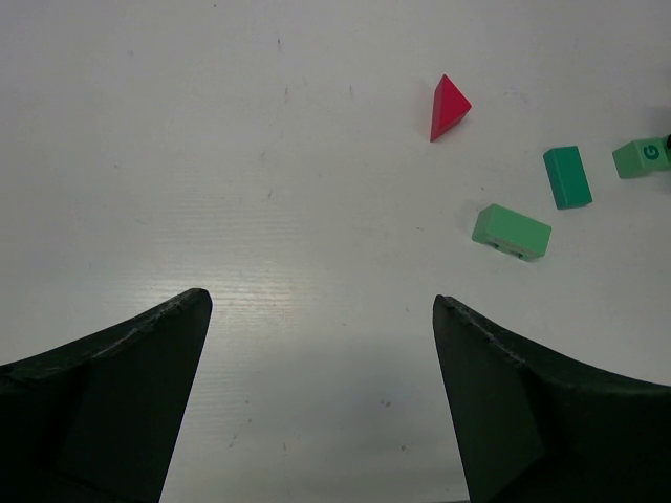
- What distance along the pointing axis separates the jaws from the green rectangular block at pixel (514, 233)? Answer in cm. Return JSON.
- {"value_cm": 16.6}
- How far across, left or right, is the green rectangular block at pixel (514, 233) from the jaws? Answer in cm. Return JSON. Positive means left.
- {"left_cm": -16.3}
